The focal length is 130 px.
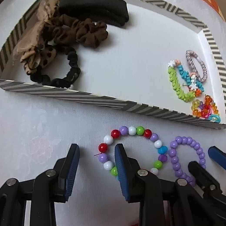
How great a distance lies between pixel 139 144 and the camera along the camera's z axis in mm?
140

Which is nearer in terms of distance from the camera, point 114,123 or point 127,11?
point 114,123

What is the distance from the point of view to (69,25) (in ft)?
0.467

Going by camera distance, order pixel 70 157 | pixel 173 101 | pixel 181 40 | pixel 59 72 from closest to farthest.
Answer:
1. pixel 70 157
2. pixel 59 72
3. pixel 173 101
4. pixel 181 40

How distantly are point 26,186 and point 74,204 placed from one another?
6.8cm

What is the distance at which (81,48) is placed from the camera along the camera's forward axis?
0.508 ft

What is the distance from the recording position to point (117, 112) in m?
0.144

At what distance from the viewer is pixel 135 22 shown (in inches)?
7.43

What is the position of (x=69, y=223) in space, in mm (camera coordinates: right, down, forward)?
(-42, 119, 101)

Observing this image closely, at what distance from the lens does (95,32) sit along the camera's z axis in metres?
0.146

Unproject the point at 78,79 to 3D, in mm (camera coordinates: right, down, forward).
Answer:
(-39, -38, 144)

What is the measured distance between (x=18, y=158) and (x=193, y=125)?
22.2 centimetres

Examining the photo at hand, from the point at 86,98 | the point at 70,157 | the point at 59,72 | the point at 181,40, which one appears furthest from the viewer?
the point at 181,40

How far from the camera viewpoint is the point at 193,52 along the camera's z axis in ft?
0.637

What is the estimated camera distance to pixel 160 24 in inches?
7.99

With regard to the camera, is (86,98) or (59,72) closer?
(86,98)

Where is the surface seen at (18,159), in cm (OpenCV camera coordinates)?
(-9.7, 5.0, 10.8)

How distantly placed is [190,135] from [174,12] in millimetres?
243

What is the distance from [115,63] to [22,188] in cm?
15.9

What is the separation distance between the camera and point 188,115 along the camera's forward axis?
124mm

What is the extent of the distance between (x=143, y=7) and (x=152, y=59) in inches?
5.62

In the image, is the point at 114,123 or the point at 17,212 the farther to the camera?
the point at 114,123

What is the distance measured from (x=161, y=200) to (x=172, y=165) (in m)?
0.098
